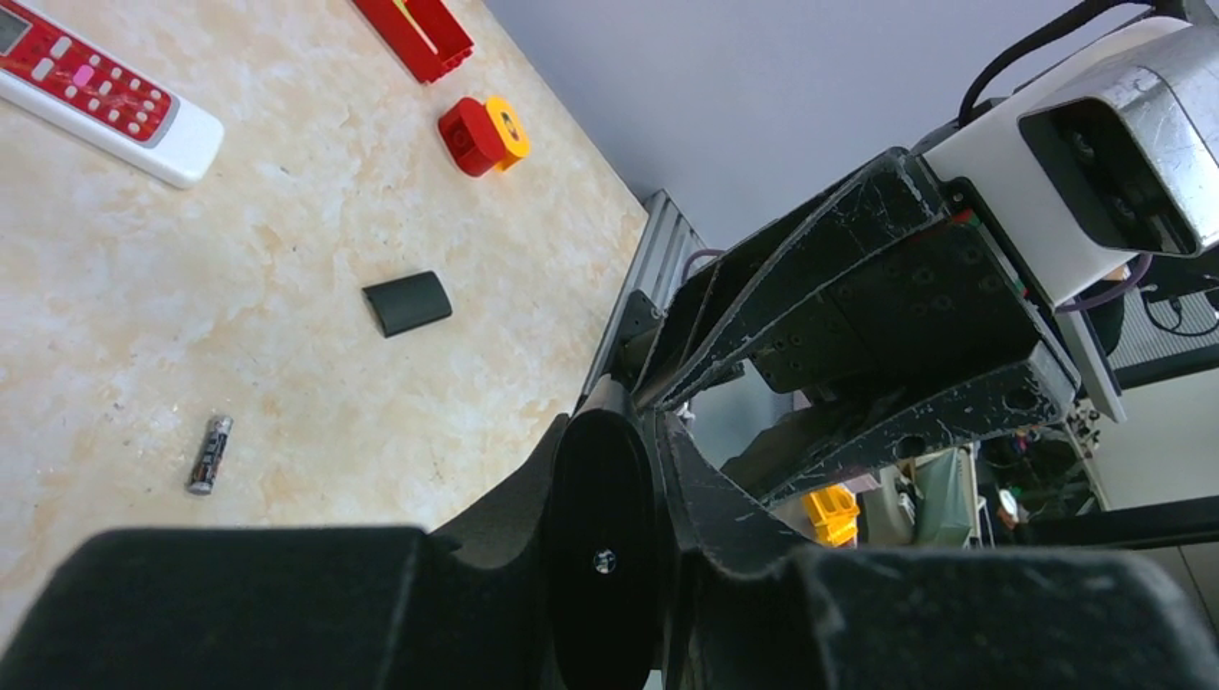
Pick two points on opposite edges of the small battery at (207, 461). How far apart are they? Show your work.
Physical size ≈ 4.4 cm
Opposite edges: (197, 495), (221, 415)
Size in pixels = sqrt((221 - 197)^2 + (495 - 415)^2) = 84 px
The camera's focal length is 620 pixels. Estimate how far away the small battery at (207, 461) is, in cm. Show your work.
Distance from the camera = focal length * physical size / size in pixels = 620 * 4.4 / 84 = 32.5 cm
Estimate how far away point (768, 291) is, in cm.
18.6
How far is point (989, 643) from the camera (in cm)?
3.3
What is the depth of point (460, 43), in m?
0.580
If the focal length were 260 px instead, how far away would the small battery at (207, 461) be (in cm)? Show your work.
Distance from the camera = focal length * physical size / size in pixels = 260 * 4.4 / 84 = 13.6 cm
